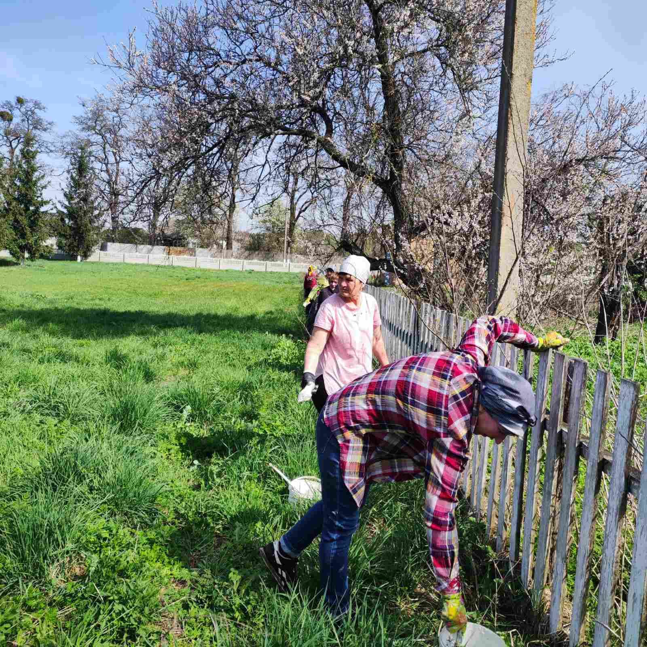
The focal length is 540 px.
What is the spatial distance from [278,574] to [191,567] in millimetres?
532

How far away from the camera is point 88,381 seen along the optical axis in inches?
222

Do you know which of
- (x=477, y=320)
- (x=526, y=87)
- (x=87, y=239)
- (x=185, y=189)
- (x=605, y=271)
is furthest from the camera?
(x=87, y=239)

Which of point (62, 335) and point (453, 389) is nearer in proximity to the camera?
point (453, 389)

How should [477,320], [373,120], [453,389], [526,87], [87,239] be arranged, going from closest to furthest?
[453,389] → [477,320] → [526,87] → [373,120] → [87,239]

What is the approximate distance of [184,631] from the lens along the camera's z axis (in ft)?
7.68

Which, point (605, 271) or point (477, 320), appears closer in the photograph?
point (477, 320)

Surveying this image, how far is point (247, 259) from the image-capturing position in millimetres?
47156

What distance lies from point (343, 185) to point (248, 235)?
4626cm

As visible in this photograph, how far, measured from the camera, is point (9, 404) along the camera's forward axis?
4.82 metres

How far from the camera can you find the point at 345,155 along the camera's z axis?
25.9ft

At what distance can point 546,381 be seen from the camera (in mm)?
2508

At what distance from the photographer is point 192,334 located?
9320 millimetres

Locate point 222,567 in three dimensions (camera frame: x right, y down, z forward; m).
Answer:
(-0.52, 1.25, 2.76)

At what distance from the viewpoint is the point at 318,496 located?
3242mm

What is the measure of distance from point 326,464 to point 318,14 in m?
8.08

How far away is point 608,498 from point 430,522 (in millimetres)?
667

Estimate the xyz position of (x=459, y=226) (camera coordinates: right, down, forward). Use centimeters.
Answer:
(142, -102, 565)

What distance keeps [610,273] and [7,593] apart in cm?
421

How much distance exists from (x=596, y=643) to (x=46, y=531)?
8.25 ft

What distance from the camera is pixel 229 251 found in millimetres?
47969

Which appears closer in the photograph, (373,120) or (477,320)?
(477,320)

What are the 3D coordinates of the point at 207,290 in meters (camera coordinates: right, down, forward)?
(-4.44, -1.25, 20.67)
